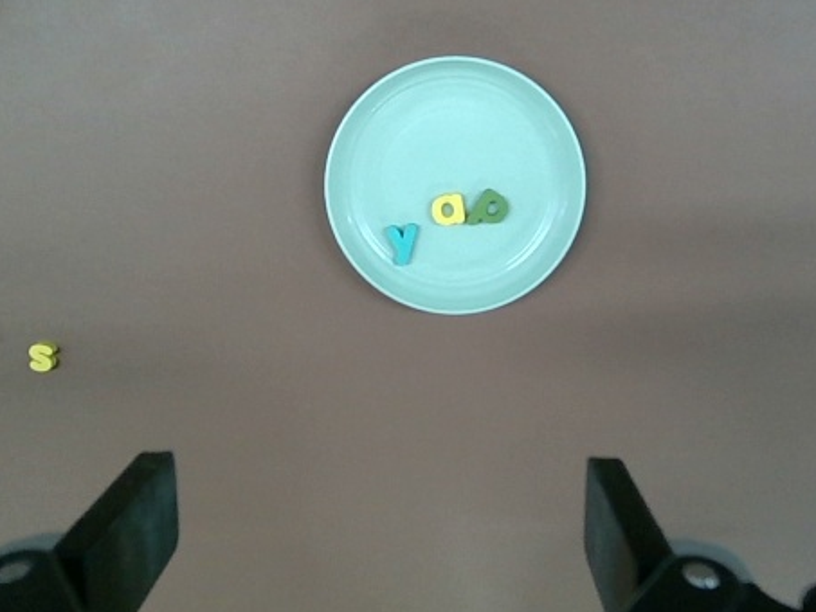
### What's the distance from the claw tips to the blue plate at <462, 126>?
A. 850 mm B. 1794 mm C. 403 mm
C

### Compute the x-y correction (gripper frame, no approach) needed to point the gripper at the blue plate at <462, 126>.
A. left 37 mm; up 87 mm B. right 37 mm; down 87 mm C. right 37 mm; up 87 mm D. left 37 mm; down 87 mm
C

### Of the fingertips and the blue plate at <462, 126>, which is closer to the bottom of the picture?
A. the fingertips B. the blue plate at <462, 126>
A

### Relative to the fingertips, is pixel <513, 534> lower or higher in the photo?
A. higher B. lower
B

